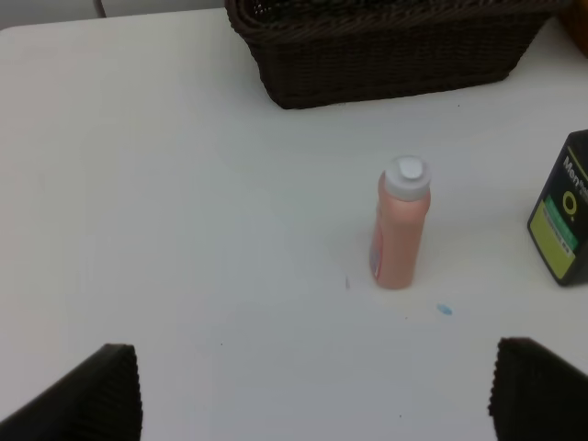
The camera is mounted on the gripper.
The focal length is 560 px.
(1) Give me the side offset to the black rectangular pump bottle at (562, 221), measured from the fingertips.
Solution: 18.1 centimetres right
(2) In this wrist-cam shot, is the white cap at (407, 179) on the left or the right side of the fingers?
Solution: right
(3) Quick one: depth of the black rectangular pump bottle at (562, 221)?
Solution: 39.1 centimetres
